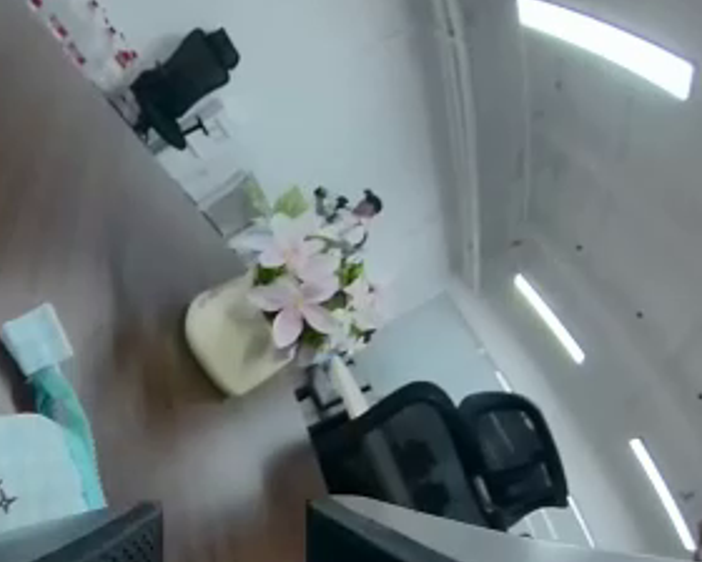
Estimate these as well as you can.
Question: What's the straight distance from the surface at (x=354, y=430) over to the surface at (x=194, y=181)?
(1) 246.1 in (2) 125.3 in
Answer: (2)

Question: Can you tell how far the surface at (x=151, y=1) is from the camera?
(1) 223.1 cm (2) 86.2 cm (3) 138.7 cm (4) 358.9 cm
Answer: (1)

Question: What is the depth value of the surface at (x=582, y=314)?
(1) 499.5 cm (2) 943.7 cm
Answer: (1)

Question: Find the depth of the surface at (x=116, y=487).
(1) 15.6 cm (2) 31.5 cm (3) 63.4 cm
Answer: (1)

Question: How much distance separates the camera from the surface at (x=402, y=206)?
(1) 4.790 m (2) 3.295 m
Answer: (1)

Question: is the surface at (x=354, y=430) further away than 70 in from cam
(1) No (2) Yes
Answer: (1)

